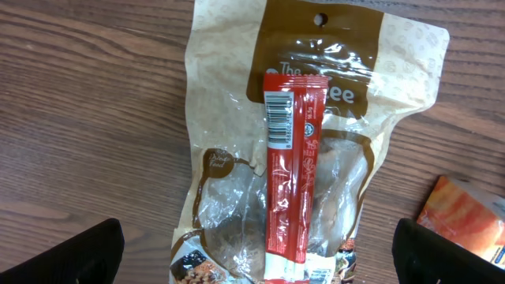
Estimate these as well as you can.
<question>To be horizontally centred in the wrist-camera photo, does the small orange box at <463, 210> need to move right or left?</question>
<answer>left</answer>
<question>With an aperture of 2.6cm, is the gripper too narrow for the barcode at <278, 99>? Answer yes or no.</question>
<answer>no</answer>
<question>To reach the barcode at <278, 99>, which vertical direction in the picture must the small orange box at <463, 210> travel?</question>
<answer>up</answer>
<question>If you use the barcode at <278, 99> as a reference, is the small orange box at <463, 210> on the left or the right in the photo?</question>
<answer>right</answer>
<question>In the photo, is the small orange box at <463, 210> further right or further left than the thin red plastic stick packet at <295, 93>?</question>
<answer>right</answer>
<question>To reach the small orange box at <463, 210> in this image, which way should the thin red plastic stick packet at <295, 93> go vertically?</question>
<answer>down</answer>
